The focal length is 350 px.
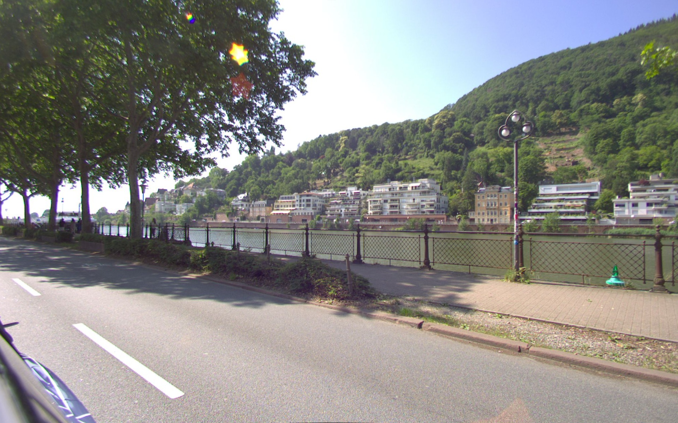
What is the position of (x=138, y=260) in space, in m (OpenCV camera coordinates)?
(-7.49, 1.86, 13.50)

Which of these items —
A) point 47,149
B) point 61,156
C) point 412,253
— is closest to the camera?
point 412,253

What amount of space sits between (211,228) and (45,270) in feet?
25.6

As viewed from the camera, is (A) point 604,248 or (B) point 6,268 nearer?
(A) point 604,248

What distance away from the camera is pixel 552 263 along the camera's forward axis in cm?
810

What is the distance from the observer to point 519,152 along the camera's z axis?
8199mm

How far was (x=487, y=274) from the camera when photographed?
9066 millimetres

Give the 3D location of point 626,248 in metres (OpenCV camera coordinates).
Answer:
(5.99, 0.76, 7.21)

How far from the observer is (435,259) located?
32.8 ft

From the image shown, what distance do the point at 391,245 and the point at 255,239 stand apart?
7061mm

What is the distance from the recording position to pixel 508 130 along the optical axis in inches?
331

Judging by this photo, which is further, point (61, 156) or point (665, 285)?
point (61, 156)

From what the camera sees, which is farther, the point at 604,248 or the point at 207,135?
the point at 207,135

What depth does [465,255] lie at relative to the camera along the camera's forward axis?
31.2 ft

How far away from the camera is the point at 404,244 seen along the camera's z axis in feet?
34.7

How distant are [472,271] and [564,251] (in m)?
2.22

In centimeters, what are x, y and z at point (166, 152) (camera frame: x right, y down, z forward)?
(-1341, -447, 2821)

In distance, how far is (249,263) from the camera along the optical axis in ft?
30.4

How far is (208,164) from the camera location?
2982 cm

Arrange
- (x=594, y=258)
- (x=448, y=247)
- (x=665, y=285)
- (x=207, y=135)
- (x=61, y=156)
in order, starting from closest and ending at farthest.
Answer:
(x=665, y=285) → (x=594, y=258) → (x=448, y=247) → (x=207, y=135) → (x=61, y=156)

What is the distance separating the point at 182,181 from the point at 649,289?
34.0 meters

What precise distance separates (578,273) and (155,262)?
12754 millimetres

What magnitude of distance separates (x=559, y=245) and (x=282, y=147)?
17119 millimetres
